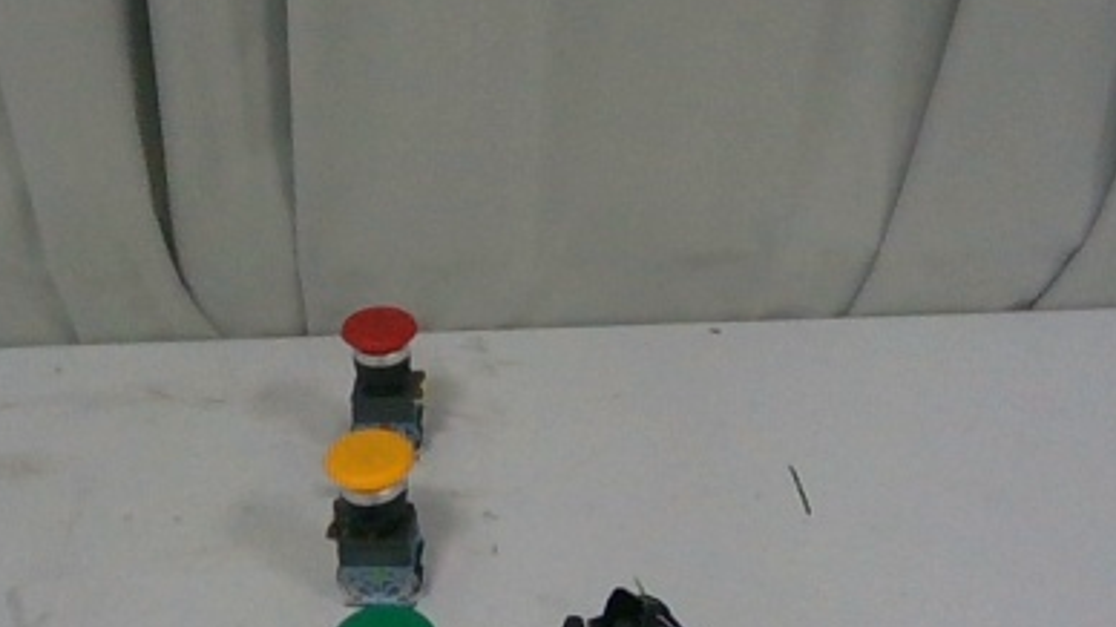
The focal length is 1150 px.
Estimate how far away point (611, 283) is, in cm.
68.6
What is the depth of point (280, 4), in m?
0.573
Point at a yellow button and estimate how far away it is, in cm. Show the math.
Position in the image: (375, 461)
Endpoints: (326, 461), (412, 461)
Span in the image = 412 - 326 = 86 px
Real span ≈ 3.7 cm
Distance = focal length * real span / span in the image = 1150 * 3.7 / 86 = 49.5 cm
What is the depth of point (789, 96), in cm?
60.7
